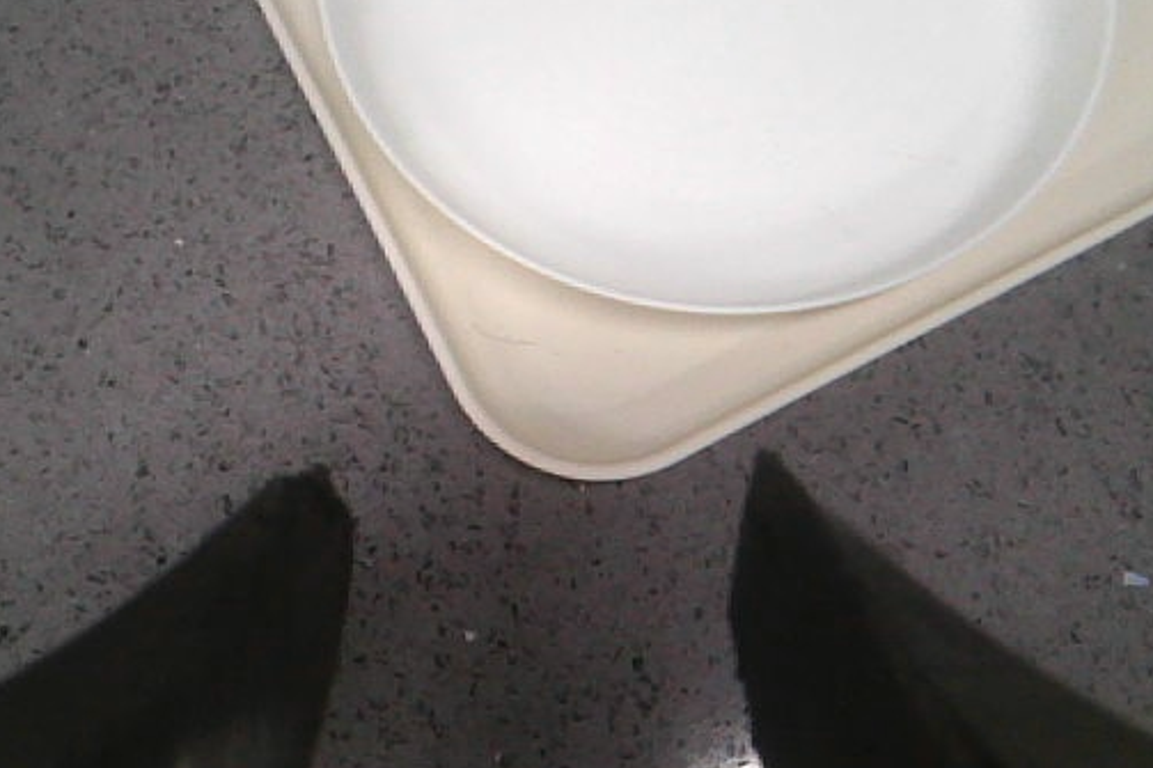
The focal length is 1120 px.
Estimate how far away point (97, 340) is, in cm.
25.1
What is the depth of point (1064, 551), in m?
0.233
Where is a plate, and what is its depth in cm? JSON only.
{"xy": [720, 56], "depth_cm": 27.5}
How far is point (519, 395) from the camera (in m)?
0.244
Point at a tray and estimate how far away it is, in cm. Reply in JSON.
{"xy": [590, 386], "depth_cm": 24.6}
